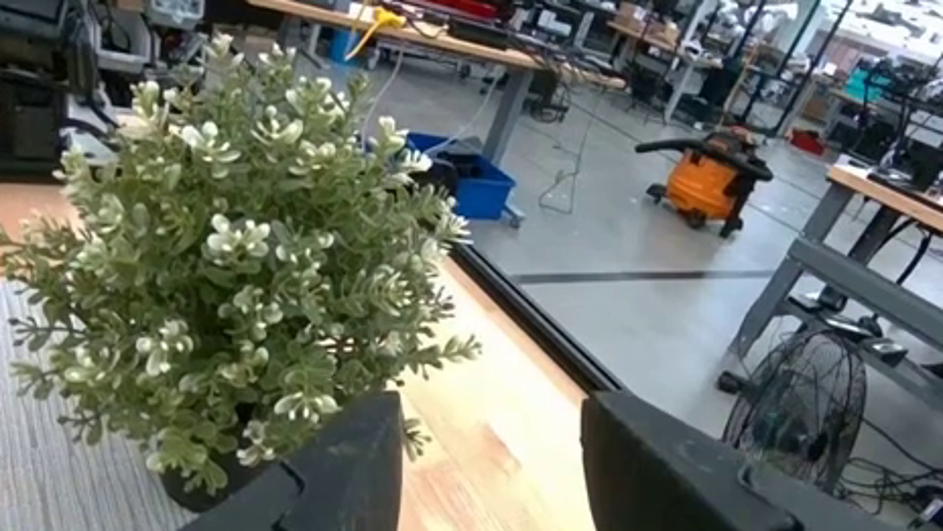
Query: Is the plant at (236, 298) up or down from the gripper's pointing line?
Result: down
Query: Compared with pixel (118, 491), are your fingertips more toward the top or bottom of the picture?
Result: top
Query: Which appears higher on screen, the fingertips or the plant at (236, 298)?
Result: the plant at (236, 298)
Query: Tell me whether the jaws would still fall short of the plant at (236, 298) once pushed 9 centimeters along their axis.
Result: yes
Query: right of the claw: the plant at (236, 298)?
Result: no
